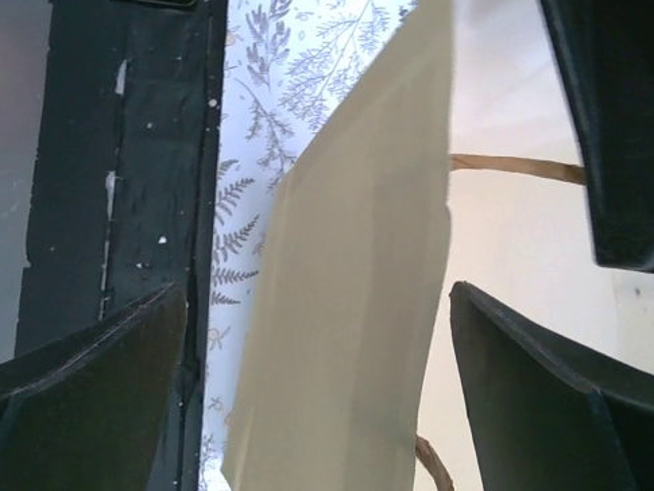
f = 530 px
> Is pixel [20, 266] less than 71 cm out from the lens? Answer yes or no.
yes
> Is pixel [18, 287] less than 60 cm out from the lens? Answer yes or no.
yes
> Pixel [20, 416] — depth? Tell me briefly.
Pixel [20, 416] is at a depth of 6.8 cm.
> Estimate depth: pixel [101, 159]. Tell me briefly.
The distance from the camera to pixel [101, 159] is 39.5 cm.
